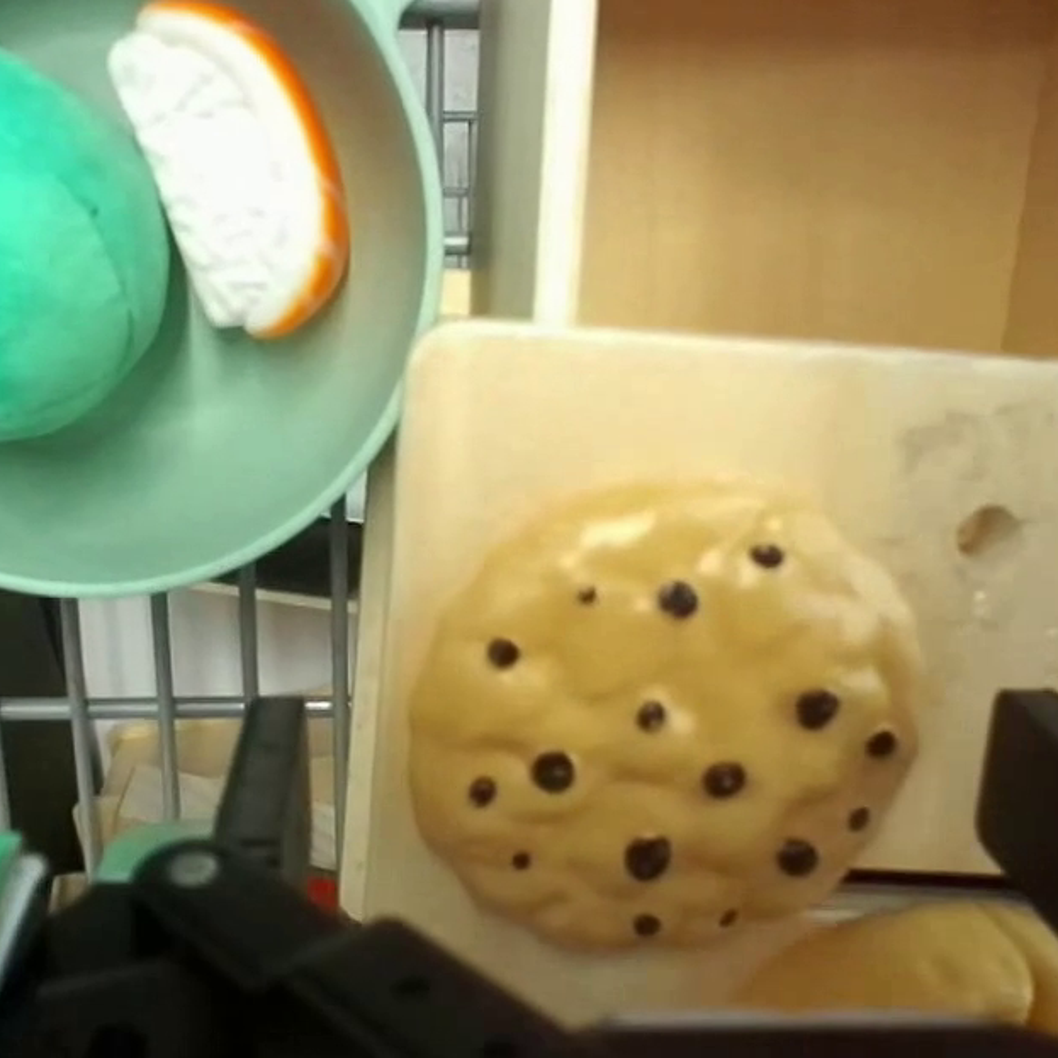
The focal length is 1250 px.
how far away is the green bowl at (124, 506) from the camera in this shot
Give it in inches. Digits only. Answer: 9.4
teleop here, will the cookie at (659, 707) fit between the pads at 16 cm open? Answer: yes
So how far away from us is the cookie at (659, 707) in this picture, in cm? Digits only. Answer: 15.4
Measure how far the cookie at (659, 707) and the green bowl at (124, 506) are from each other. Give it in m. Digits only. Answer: 0.126
